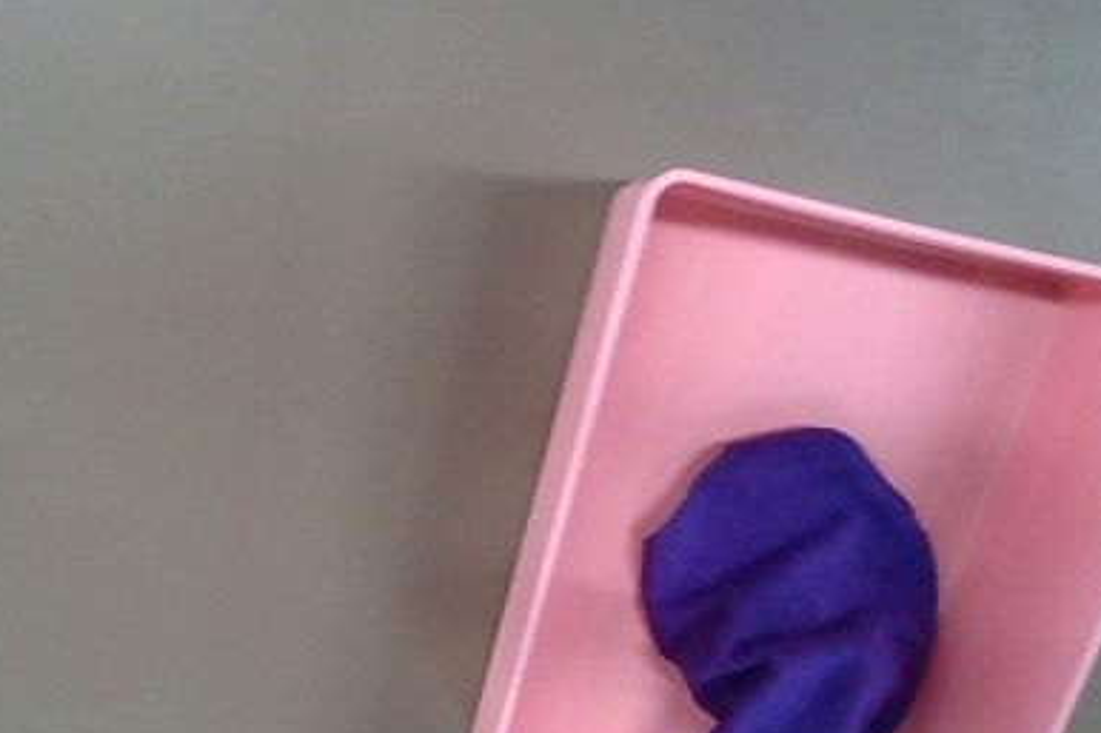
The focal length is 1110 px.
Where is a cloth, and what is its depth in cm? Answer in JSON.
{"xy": [794, 566], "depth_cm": 53.7}
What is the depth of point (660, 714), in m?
0.582
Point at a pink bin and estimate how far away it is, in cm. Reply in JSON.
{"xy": [1028, 392], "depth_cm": 53.1}
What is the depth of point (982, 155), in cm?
49.7
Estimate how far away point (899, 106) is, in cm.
49.2
